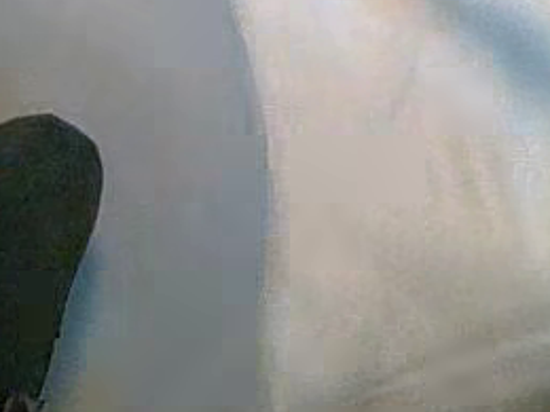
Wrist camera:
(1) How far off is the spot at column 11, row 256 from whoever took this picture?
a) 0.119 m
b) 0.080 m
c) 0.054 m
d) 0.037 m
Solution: b
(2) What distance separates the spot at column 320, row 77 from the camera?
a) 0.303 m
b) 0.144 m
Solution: a
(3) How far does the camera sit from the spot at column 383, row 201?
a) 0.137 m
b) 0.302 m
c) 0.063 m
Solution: b
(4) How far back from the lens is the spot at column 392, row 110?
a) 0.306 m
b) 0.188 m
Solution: a
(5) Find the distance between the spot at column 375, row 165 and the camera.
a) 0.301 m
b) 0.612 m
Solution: a
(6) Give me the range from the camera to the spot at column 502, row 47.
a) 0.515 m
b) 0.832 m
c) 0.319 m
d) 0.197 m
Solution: c
